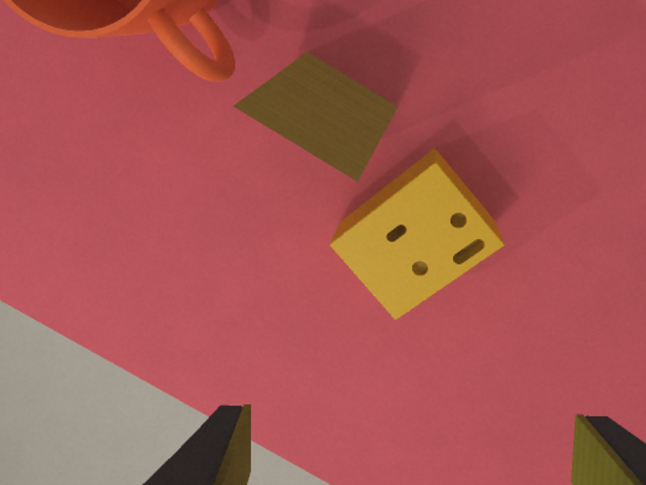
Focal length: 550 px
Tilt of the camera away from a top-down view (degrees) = 23
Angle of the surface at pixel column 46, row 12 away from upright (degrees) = 1
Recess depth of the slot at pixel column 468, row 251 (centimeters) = 1.2
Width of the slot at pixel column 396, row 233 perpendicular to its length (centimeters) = 0.6
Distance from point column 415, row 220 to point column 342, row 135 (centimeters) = 6.6
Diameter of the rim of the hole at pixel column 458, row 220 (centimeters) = 0.8
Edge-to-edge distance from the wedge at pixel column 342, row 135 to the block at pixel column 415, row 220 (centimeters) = 2.4
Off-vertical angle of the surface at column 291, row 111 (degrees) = 13
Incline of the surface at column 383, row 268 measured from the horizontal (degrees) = 0
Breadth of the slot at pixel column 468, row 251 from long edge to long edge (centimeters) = 0.6
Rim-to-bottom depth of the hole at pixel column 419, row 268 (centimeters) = 0.6
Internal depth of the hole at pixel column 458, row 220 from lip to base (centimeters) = 0.9
